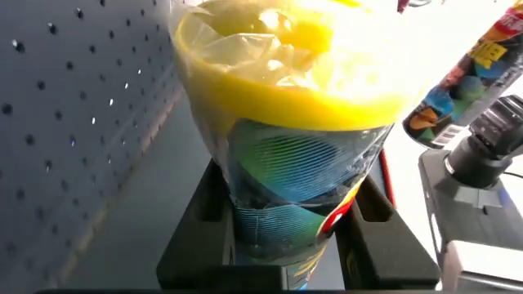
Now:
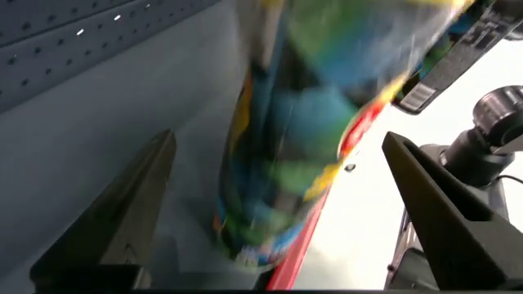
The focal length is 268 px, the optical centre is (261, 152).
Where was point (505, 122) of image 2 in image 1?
[509, 134]
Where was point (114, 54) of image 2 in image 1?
[125, 177]
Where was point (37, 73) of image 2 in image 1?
[58, 253]
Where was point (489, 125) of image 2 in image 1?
[495, 138]
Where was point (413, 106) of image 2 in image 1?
[441, 147]
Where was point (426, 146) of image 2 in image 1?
[425, 154]
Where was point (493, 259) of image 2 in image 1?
on the gripper
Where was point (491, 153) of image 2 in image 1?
[496, 159]
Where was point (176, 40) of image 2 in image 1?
[183, 132]
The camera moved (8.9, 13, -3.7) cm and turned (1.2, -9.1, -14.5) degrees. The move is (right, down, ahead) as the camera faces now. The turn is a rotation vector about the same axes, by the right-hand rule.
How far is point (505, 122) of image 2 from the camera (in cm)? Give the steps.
In image 1: (509, 134)
Lens distortion: small
Without the rotation = (509, 134) rotated by (-1.2, 9.1, 14.5) degrees = (598, 217)
Parallax in y = 217 - 122 = 95 px
Pixels from centre = 217 - 152 = 65 px
Depth = (focal length * move down - pixels from centre * move ahead) / parallax = (268 * 13 - 65 * (-3.7)) / 95 = (3484 - (-240.5)) / 95 = 3724.5 / 95 = 39.2 cm
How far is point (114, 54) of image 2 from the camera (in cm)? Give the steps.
In image 1: (125, 177)
Lens distortion: small
Without the rotation = (125, 177) rotated by (-1.2, 9.1, 14.5) degrees = (172, 153)
Parallax in y = 153 - 54 = 99 px
Pixels from centre = 153 - 152 = 1 px
Depth = (focal length * move down - pixels from centre * move ahead) / parallax = (268 * 13 - 1 * (-3.7)) / 99 = (3484 - (-3.7)) / 99 = 3487.7 / 99 = 35.2 cm
